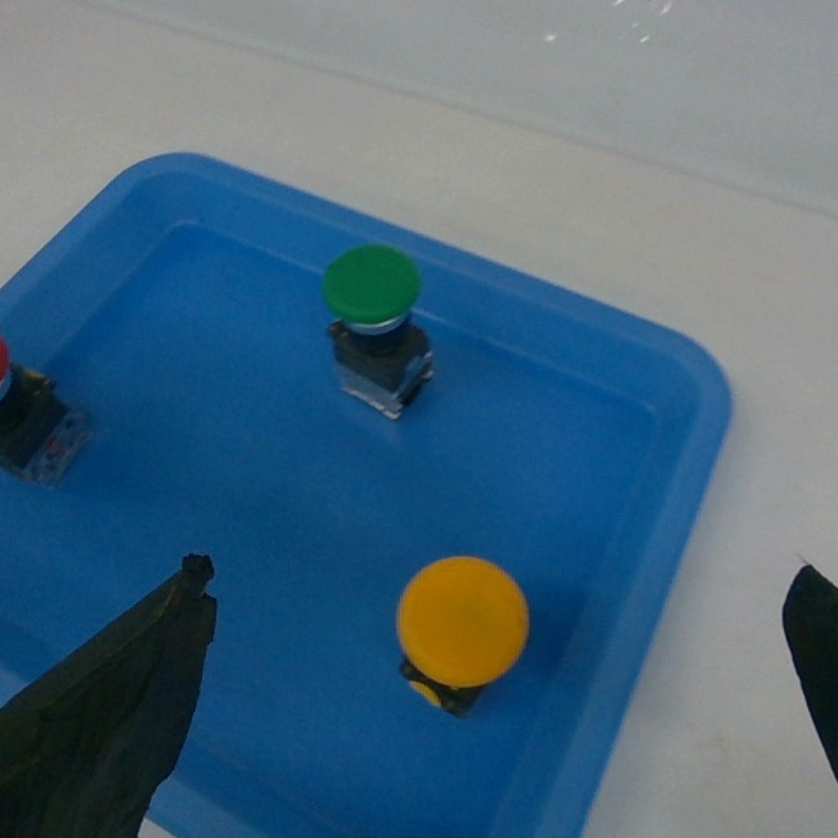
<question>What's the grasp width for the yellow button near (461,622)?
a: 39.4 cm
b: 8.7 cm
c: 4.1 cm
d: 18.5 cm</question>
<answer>c</answer>
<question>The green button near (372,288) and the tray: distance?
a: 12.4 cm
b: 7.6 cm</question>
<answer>a</answer>
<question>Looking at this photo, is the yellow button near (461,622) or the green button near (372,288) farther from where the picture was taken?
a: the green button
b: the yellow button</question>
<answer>a</answer>
